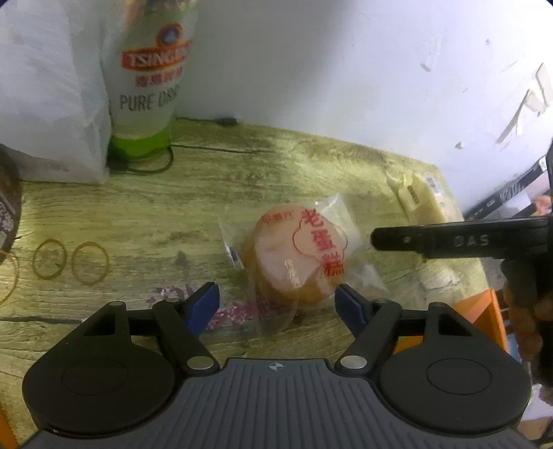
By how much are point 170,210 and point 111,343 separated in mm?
133

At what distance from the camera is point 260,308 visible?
174 millimetres

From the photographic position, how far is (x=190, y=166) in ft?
0.68

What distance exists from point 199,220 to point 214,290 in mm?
75

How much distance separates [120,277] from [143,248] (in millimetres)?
26

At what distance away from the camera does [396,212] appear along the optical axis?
288 mm

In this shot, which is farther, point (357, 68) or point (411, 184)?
point (411, 184)

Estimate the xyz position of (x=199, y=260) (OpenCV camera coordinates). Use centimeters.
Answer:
(-5.4, 2.3, 17.3)

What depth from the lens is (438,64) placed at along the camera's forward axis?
0.21m

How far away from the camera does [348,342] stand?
187 millimetres

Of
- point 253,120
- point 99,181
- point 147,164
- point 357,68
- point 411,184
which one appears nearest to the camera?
point 99,181

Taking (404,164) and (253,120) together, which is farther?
(404,164)

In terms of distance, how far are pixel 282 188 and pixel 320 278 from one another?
0.342 ft

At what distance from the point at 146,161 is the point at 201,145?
5.3cm

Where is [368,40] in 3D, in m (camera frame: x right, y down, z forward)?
(0.084, -0.171, 0.181)

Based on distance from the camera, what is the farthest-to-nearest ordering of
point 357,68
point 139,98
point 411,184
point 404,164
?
point 404,164, point 411,184, point 357,68, point 139,98

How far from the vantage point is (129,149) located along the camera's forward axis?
167 millimetres

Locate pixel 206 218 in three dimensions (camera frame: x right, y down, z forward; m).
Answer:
(-0.053, -0.007, 0.190)

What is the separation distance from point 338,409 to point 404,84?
0.30m

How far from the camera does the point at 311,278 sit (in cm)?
15.3

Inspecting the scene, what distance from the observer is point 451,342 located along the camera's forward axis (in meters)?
0.06

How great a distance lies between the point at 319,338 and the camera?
179 millimetres
